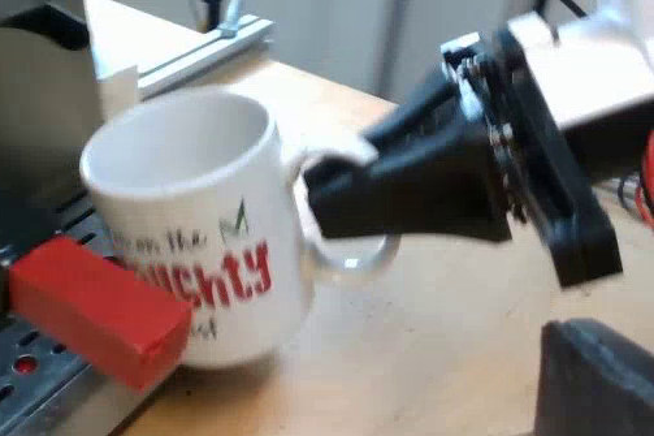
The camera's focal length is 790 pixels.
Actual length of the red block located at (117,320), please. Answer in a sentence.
The longest measurement of the red block located at (117,320) is around 49 mm.

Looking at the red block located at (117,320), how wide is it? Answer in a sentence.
The red block located at (117,320) measures 24 mm across.

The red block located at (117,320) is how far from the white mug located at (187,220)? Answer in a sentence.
Measured in 3D, the distance from the white mug located at (187,220) to the red block located at (117,320) is 103 mm.

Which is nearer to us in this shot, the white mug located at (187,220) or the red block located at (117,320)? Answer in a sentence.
From the camera's viewpoint, the closer of the white mug located at (187,220) and the red block located at (117,320) is the red block.

